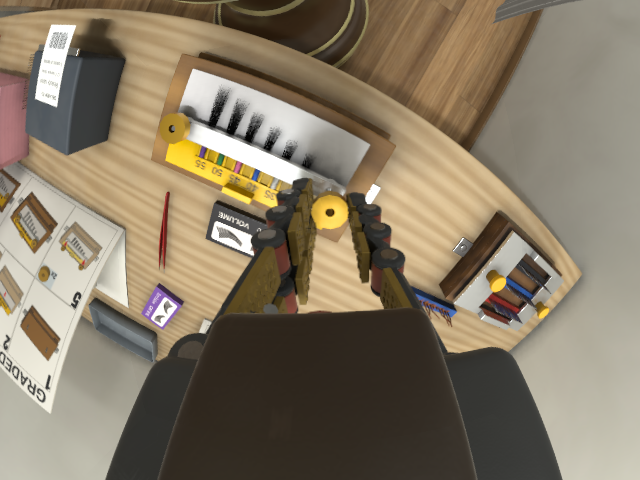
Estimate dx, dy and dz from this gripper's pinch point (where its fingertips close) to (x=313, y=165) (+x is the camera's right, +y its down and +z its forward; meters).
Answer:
(-0.013, -0.048, 0.043)

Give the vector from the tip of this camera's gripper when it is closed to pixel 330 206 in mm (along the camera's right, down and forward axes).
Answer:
(0, -8, 6)

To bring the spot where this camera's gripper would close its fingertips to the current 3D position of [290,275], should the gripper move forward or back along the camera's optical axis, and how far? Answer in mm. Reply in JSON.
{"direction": "back", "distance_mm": 41}

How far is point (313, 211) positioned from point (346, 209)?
2.3 centimetres

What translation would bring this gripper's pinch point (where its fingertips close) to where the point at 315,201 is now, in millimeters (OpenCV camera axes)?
(-10, -11, 6)

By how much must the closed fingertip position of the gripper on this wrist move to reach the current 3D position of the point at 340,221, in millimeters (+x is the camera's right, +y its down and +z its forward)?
(7, 2, 12)

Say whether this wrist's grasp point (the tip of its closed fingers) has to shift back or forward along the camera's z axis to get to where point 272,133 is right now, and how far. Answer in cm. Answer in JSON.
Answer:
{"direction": "forward", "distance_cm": 2.5}

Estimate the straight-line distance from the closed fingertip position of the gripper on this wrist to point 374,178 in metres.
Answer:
0.08

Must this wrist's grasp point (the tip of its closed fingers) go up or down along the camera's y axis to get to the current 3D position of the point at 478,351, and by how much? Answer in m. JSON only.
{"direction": "down", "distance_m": 0.040}

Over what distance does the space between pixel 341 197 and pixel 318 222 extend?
0.02 metres

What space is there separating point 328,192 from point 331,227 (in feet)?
0.08

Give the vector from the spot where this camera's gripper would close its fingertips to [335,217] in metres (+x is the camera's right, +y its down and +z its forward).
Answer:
(0.004, -0.001, 0.010)

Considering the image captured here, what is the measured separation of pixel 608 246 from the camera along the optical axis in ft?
0.93

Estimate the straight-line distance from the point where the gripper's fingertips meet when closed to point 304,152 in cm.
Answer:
7.2

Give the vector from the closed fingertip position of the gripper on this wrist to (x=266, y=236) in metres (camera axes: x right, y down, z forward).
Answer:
(-0.029, 0.013, -0.065)

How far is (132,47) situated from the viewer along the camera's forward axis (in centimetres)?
18.0

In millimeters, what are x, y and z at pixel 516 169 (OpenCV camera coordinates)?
(615, -221, 620)

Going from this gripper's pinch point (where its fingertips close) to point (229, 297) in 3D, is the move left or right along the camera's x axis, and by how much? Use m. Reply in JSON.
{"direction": "left", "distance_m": 0.035}

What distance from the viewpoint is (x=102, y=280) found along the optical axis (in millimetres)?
357

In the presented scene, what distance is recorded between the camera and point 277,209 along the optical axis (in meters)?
0.13
